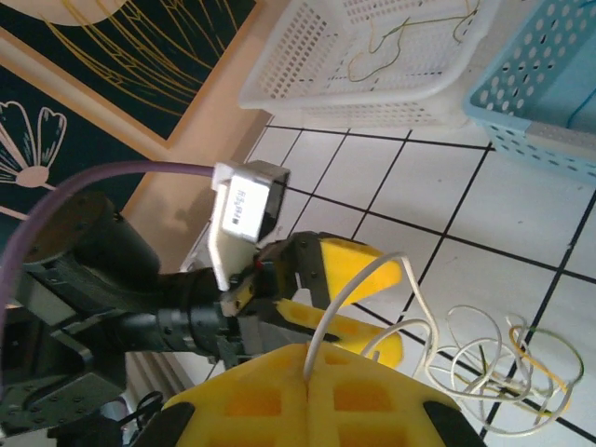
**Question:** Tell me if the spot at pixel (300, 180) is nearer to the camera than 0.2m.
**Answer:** no

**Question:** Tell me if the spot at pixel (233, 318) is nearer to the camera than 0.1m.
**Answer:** no

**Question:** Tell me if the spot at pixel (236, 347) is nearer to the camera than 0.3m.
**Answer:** yes

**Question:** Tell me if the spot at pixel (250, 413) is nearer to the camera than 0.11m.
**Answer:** yes

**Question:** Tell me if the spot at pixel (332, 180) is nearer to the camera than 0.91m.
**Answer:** yes

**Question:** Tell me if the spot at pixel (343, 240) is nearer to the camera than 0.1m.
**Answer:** no

